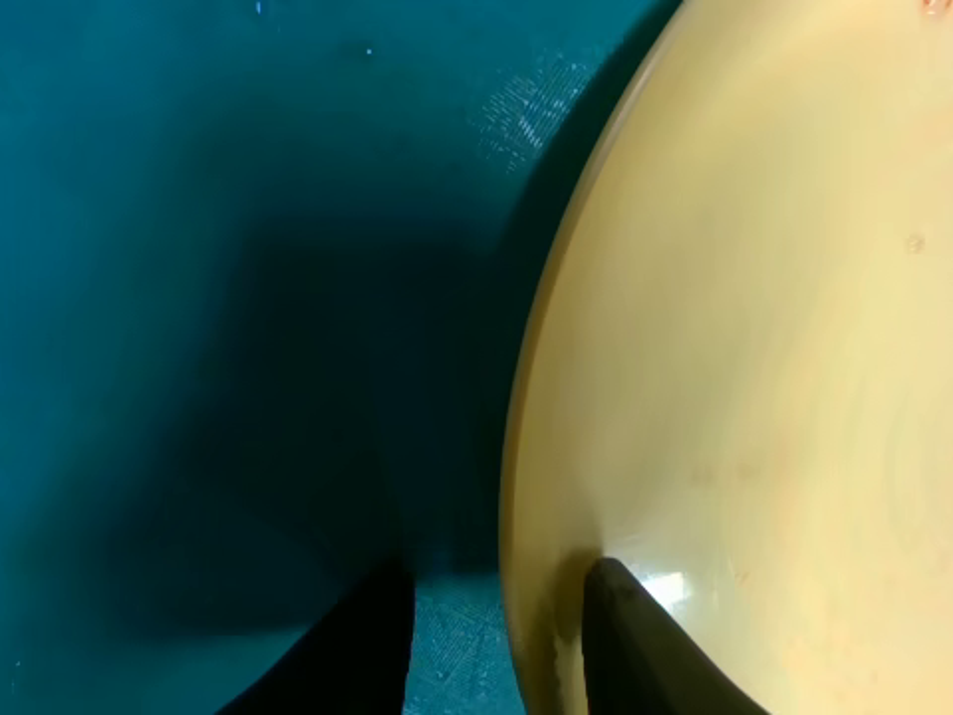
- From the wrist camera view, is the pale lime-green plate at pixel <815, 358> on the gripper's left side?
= No.
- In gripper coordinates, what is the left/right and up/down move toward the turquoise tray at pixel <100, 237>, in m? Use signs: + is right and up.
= [-0.050, 0.050]
